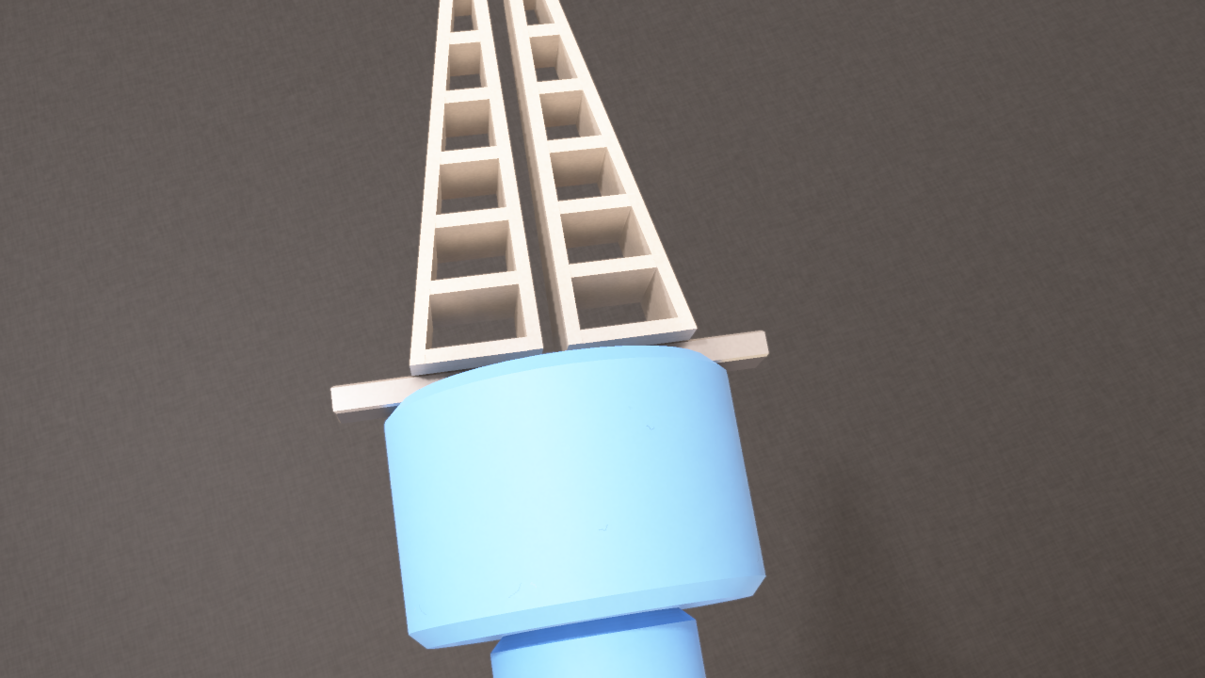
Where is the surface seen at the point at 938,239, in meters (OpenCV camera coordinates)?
(0.344, -0.102, 1.236)

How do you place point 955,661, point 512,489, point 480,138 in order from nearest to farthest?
point 512,489
point 955,661
point 480,138

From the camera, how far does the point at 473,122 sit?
28.3 centimetres

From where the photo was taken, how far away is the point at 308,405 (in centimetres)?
117.0

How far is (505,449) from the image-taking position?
0.23m

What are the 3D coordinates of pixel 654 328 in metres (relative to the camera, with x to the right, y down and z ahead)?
(0.011, -0.002, 0.257)

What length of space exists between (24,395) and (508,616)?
1.10 m

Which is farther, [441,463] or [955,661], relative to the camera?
[955,661]

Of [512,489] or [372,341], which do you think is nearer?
[512,489]

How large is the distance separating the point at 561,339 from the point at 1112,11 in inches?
50.53

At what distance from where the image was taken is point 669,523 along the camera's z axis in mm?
225

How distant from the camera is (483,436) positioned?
0.23m

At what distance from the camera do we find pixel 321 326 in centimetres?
120.4

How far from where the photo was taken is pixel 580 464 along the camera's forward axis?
0.22 m

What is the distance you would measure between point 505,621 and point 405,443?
42 millimetres

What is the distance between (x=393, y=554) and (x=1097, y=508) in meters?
0.65

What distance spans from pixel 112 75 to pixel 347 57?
25.9 centimetres

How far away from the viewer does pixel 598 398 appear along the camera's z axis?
0.747 feet

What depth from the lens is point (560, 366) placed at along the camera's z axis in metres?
0.23

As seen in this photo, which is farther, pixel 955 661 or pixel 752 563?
pixel 955 661

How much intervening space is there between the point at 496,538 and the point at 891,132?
1.15 meters

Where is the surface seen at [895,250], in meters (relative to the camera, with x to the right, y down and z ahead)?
(0.299, -0.091, 1.232)

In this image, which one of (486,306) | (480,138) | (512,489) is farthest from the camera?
(480,138)
